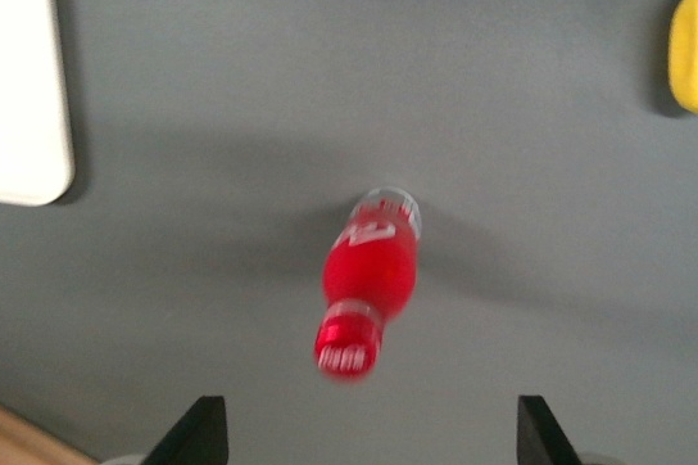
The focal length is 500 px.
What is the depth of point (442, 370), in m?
0.415
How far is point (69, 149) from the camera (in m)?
0.366
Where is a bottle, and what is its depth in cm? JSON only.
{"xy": [370, 270], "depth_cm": 24.2}
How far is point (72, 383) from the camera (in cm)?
44.1
